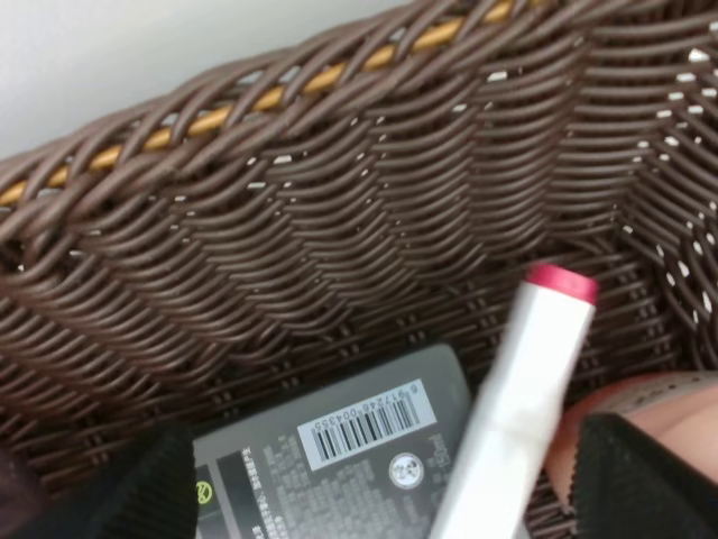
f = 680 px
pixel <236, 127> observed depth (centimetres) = 12.7
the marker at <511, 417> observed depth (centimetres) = 15.2
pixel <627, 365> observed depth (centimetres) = 20.1
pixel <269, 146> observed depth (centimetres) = 13.4
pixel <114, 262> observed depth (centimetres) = 15.1
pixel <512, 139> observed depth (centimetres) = 15.7
